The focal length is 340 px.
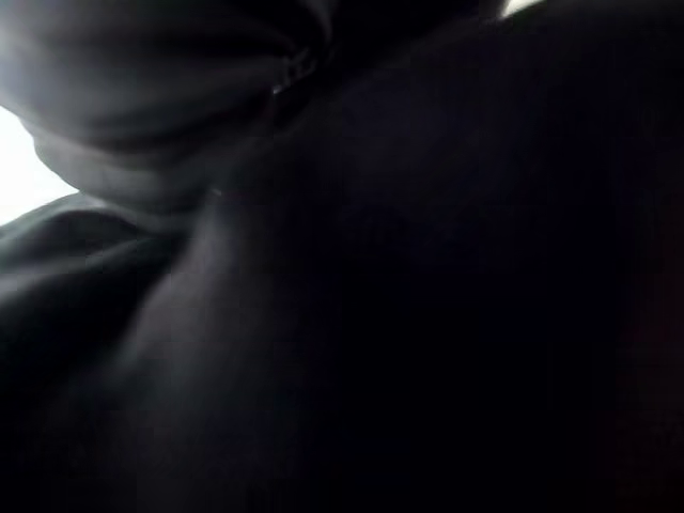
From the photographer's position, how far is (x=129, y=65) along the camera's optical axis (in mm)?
84

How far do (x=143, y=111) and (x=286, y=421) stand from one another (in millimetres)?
87

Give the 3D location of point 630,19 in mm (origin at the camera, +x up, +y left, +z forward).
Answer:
(67, -81, 87)

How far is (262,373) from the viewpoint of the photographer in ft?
0.264

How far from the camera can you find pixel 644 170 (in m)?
0.080

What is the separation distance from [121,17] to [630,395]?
12.7 cm

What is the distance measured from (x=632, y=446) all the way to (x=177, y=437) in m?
0.091

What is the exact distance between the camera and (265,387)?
0.079m

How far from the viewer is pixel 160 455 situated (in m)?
0.072

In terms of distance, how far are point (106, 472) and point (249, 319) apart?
0.042 meters

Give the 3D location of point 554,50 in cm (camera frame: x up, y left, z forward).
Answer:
(6.2, -6.3, 9.4)

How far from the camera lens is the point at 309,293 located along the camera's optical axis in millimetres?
87

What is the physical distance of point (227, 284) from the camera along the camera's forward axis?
89mm

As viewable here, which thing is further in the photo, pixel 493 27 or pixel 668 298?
pixel 493 27

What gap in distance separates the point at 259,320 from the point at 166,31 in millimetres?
72

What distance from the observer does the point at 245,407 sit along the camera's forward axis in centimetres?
7.7

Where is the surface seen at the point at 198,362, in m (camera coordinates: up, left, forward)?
(-0.022, 0.032, 0.084)

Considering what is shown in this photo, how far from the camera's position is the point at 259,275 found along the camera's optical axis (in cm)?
8.9

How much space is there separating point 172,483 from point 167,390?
0.069ft

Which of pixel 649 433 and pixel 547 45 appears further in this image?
pixel 547 45

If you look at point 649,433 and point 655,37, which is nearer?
point 649,433
